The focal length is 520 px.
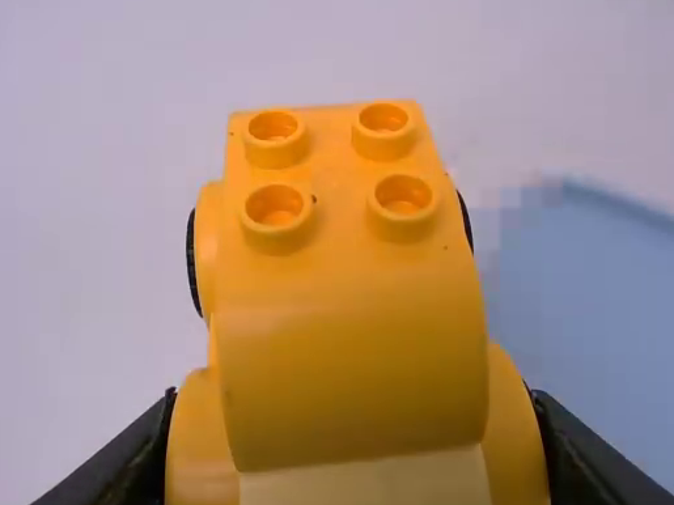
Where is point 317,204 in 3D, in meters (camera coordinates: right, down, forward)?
(-0.003, -0.007, 0.070)

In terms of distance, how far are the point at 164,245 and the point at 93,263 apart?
0.106ft

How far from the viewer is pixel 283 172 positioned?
0.075 metres

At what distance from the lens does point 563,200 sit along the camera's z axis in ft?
0.831

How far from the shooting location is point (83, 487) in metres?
0.065

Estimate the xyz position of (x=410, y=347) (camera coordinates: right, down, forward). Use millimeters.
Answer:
(9, 12, 64)

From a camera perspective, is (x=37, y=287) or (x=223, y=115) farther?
(x=223, y=115)

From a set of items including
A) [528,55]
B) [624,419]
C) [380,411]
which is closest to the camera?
[380,411]

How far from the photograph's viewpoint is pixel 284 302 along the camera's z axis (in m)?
0.063

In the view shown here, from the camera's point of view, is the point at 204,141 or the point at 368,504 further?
the point at 204,141

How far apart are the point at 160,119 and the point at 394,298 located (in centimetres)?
23.9

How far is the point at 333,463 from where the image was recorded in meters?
0.067

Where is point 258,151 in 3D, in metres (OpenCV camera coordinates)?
(-0.011, -0.015, 0.074)

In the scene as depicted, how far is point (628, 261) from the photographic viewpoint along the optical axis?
0.241 meters

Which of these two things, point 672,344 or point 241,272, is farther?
point 672,344

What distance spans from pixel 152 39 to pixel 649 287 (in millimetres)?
291

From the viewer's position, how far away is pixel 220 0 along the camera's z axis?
299 mm

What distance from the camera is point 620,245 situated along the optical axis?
0.802 ft

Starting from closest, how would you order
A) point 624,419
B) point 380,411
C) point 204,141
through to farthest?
point 380,411, point 624,419, point 204,141

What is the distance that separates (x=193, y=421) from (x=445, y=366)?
38mm

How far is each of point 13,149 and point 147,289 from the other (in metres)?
0.106

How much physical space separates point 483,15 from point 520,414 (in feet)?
0.940

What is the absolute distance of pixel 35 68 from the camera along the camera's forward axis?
0.278 m
